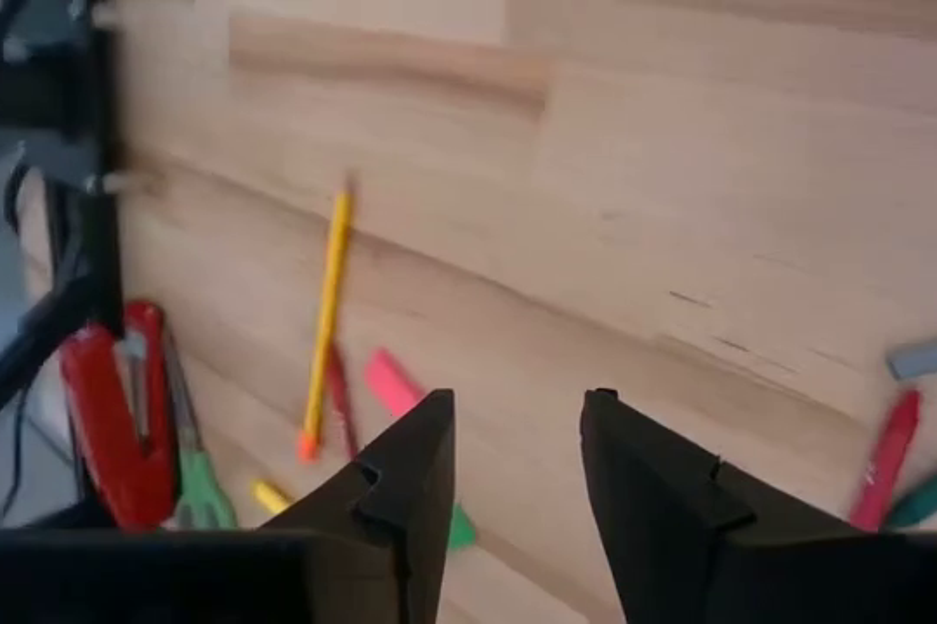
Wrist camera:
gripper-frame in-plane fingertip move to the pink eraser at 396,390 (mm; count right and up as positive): [-49, -82]
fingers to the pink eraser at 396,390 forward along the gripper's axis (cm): 16.2
